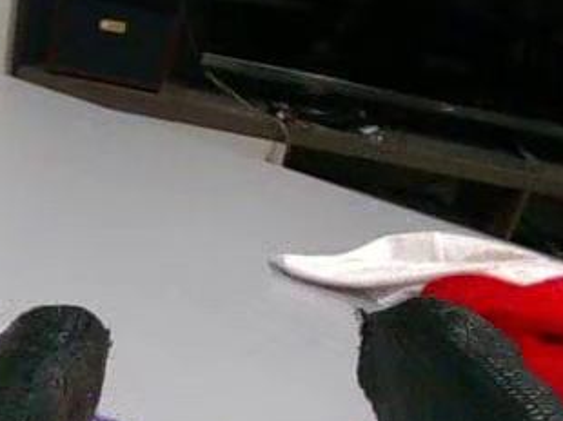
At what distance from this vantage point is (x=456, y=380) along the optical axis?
0.082 metres

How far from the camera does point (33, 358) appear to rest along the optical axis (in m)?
0.082

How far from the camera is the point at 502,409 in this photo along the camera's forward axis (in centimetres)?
7.4

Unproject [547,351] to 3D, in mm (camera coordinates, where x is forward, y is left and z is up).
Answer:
(378, -130, -70)

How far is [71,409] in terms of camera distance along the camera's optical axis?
0.083 metres

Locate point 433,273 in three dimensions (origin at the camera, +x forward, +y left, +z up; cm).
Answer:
(49.4, -9.7, -4.2)

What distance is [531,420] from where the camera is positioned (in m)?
0.071

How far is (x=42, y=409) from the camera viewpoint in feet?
0.237

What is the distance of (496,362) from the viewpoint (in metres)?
0.082

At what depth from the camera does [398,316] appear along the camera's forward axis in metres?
0.102

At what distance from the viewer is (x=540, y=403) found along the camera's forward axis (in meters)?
0.074

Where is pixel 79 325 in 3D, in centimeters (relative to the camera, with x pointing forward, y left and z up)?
(9.6, 2.8, -1.6)
